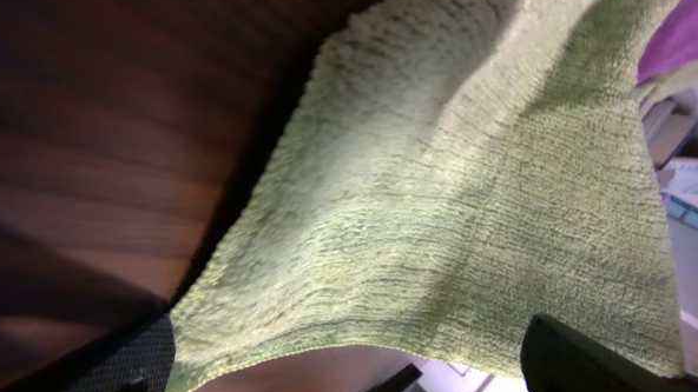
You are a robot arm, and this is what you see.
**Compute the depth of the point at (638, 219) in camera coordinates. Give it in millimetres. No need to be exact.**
Roughly 188 millimetres.

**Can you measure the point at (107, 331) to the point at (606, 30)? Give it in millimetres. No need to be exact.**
Roughly 227 millimetres.

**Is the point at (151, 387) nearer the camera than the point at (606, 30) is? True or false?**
True.

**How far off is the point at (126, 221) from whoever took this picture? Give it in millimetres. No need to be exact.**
Roughly 75 millimetres.

